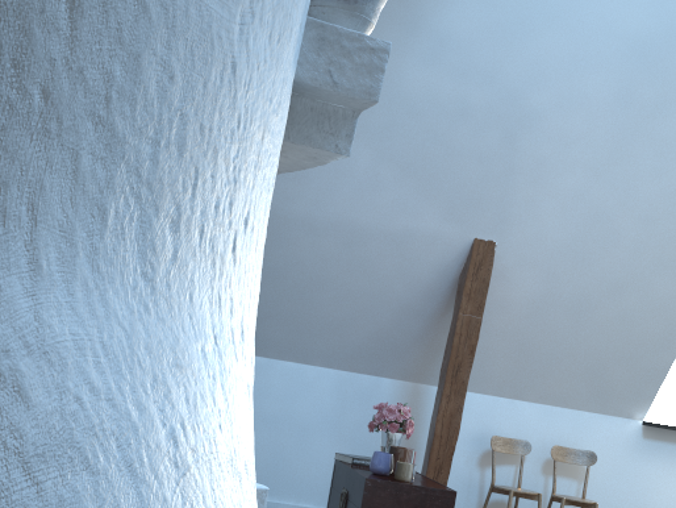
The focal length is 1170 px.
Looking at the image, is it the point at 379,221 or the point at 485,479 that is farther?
the point at 485,479

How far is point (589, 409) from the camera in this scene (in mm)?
7846

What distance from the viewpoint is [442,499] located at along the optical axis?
17.0 ft

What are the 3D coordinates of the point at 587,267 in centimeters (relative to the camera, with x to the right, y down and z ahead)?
(154, 8, 715)

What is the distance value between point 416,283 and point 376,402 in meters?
0.93

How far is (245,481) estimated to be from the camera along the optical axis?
1.70 metres

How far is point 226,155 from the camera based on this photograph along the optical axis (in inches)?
66.6

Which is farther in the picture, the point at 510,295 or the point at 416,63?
the point at 510,295

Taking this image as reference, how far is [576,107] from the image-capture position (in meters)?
6.50

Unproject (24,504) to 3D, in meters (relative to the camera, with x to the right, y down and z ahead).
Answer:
(-0.30, 0.24, 1.13)

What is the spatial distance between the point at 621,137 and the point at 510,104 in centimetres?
69

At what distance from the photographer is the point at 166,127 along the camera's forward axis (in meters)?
1.52

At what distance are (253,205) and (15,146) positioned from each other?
628 millimetres

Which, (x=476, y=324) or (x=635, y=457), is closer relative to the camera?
(x=476, y=324)

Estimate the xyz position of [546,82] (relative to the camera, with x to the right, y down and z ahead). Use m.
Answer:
(1.15, -0.95, 6.41)

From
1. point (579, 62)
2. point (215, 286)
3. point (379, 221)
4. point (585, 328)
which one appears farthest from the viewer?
point (585, 328)

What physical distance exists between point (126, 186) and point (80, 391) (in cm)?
29

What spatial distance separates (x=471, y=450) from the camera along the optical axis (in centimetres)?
772

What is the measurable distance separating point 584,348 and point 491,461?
3.25 feet

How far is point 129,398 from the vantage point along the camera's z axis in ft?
4.43

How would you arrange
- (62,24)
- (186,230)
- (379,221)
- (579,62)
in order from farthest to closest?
(379,221) → (579,62) → (186,230) → (62,24)

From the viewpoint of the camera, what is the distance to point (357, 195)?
6839 mm

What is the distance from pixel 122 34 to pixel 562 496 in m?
6.53
